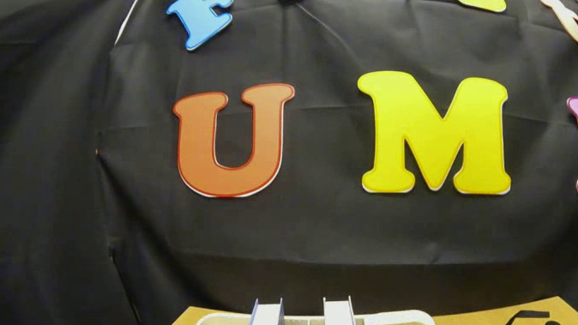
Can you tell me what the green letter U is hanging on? The U is orange, not green; it's on black fabric.
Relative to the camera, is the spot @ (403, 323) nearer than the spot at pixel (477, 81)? Yep.
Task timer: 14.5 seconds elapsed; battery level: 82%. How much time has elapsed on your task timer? My task timer shows 14.5 seconds elapsed.
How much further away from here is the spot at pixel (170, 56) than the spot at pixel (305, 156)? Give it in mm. 110 mm.
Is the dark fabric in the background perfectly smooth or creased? The dark fabric is creased, with visible wrinkles and folds.
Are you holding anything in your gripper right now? No, I don't see anything held in my gripper.
